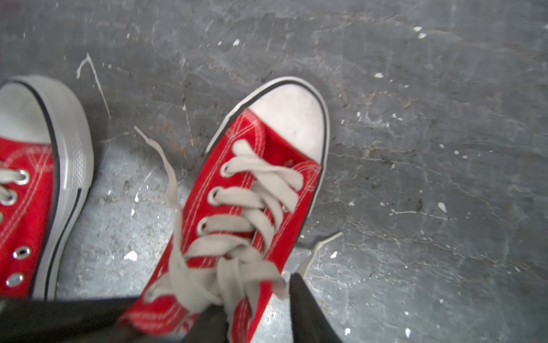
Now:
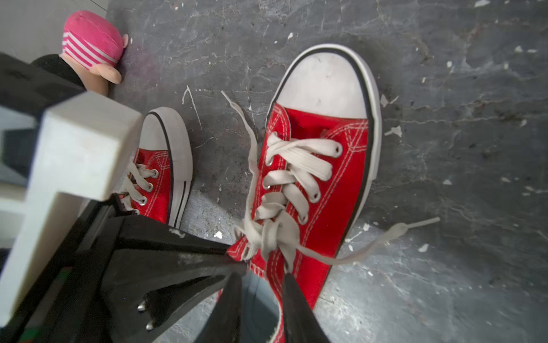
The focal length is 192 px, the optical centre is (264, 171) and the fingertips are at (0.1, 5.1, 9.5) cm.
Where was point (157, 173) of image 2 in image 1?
[27, 177]
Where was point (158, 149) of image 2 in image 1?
[32, 141]
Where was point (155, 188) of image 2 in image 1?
[23, 199]
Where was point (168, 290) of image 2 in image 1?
out of view
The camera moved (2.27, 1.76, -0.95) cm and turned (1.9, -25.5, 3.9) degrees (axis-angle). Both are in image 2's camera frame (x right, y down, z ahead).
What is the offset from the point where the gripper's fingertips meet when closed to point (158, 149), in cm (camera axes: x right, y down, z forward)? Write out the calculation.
Same point in image 1: (32, 141)
Lens distortion: small
With the camera's turn undone = (32, 141) rotated by (-1.9, 25.5, -3.9) degrees = (174, 164)
Shift in x = 174 - 158 = 16 px
Pixels from centre = 174 - 264 = -90 px
Depth = (focal length × move right - pixels from centre × move ahead) / shift = (192 × 2.27 - (-90) × (-0.95)) / 16 = (435.84 - 85.5) / 16 = 350.34 / 16 = 21.9 cm
Right of the camera ≈ -12.0 cm
Down from the camera ≈ -2.3 cm
From the fingertips = (right, down, depth) - fingertips = (-12.0, -2.3, 21.9) - (0.1, 5.1, 9.5) = (-12.1, -7.4, 12.4) cm
Is that point where the fingertips would close? no
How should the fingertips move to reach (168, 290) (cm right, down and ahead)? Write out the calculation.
Same point in image 1: out of view, so can't triangulate
Depth by eye ≈ 11.9 cm
Right of the camera ≈ -5.9 cm
Down from the camera ≈ 6.9 cm
From the fingertips = (right, down, depth) - fingertips = (-5.9, 6.9, 11.9) - (0.1, 5.1, 9.5) = (-6.0, 1.8, 2.4) cm
Is that point where the fingertips would close? no
